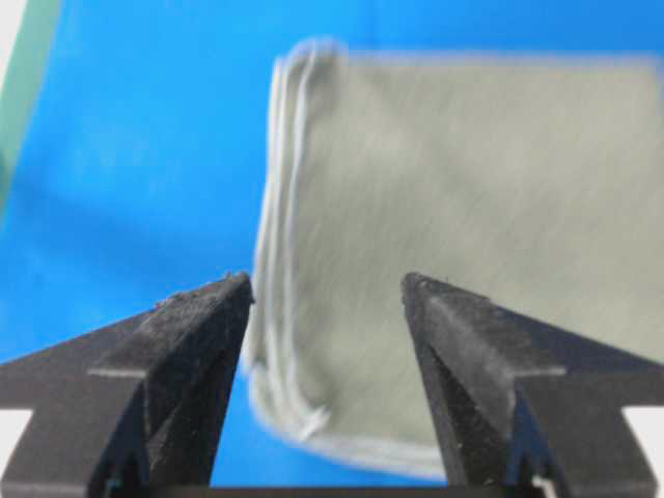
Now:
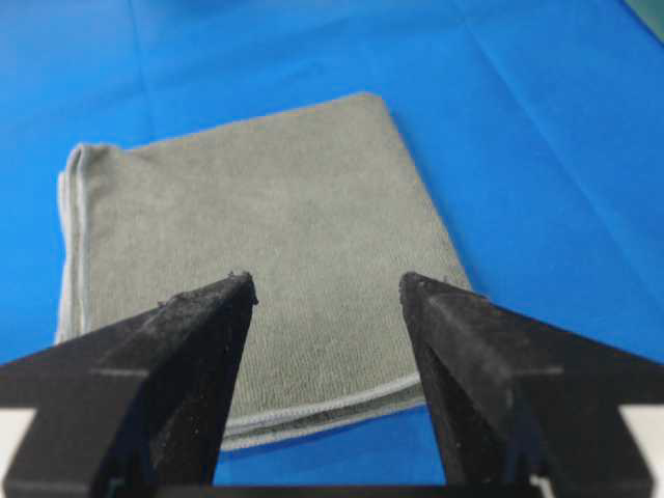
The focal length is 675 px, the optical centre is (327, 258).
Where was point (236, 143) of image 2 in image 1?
[477, 89]
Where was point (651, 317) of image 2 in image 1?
out of view
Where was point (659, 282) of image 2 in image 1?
out of view
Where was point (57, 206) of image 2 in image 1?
[264, 105]
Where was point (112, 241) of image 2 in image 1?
[326, 182]
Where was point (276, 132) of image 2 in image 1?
[526, 87]
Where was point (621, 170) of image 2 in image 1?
out of view
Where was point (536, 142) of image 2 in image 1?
out of view
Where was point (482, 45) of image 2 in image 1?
out of view
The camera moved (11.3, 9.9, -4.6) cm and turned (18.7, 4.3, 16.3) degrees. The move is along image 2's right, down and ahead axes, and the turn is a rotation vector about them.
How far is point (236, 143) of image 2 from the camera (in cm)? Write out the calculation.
Same point in image 1: (477, 89)
Lens distortion: small
Without the rotation = (477, 89) rotated by (-18.7, -4.3, -16.3) degrees = (400, 284)
Parallax in x = 400 − 236 = 164 px
Pixels from centre = 400 − 327 = 73 px
Depth = (focal length × move right − pixels from centre × move ahead) ÷ parallax = (675 × 11.3 − 73 × (-4.6)) ÷ 164 = (7627.5 − (-335.8)) ÷ 164 = 7963.3 ÷ 164 = 48.6 cm
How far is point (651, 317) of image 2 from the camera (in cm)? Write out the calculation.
Same point in image 1: out of view, so can't triangulate
Depth by eye ≈ 37.3 cm
